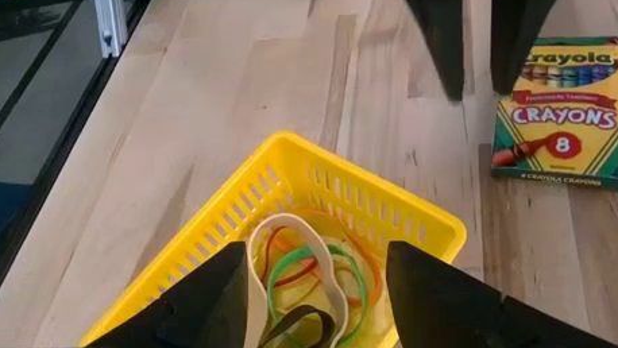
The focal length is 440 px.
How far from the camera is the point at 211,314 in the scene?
0.220 ft

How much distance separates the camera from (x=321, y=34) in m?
0.365

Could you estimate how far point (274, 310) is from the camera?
0.753 feet

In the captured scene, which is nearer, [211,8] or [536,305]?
[536,305]

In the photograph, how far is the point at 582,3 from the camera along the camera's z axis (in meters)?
0.320

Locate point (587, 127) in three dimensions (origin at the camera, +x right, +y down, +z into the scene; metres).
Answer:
(0.155, -0.026, 0.252)

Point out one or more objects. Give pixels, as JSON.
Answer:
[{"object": "rubber bands", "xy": [296, 296]}]

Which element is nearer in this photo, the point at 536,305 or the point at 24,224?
the point at 536,305

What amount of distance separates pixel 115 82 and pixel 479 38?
0.309m

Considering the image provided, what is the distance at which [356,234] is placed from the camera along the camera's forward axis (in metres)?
0.242

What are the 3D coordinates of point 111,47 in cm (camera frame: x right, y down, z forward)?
(-19.3, -12.3, 41.7)

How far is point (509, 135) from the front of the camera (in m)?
0.262

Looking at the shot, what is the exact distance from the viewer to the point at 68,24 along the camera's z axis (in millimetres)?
2128

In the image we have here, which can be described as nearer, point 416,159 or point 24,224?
point 416,159

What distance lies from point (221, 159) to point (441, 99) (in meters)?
0.157

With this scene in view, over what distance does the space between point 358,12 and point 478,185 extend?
18.8 centimetres

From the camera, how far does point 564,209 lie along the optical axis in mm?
241

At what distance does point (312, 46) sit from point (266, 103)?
0.216 feet
